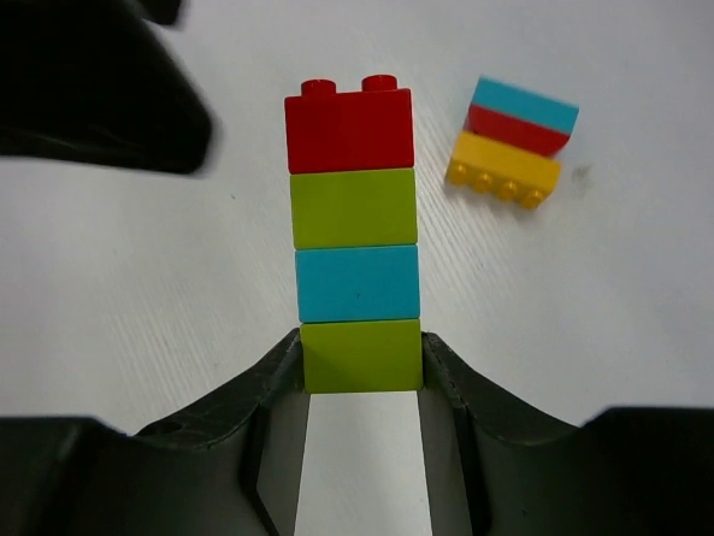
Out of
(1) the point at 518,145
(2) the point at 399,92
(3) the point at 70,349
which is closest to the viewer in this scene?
(2) the point at 399,92

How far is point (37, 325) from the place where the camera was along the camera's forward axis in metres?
0.308

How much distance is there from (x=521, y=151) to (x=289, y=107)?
0.202 meters

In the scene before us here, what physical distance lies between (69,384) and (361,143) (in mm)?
282

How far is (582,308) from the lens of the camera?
29.2 centimetres

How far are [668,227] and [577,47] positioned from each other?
0.447ft

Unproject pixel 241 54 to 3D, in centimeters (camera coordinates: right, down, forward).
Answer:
(-8.1, -15.0, 33.4)

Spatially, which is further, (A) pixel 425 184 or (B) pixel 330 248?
(A) pixel 425 184

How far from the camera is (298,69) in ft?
1.083

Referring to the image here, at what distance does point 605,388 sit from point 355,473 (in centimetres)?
15.9

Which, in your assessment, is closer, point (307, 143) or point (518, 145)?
point (307, 143)

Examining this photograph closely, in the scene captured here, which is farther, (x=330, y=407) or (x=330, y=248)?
(x=330, y=407)

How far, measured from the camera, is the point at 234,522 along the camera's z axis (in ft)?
0.216

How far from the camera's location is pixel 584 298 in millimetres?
293

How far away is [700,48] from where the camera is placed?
317mm

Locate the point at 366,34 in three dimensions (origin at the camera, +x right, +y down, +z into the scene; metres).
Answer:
(0.007, -0.163, 0.332)

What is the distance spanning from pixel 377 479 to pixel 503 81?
0.271 m

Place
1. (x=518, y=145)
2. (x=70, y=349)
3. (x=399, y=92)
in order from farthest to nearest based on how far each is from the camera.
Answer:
(x=70, y=349) → (x=518, y=145) → (x=399, y=92)

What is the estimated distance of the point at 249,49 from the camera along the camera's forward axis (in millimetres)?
334

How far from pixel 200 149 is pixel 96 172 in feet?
0.943

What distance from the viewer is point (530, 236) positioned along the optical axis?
0.301 m

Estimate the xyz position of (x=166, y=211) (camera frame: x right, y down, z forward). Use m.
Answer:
(-0.127, -0.038, 0.317)

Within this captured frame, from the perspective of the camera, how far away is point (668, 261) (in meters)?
0.294
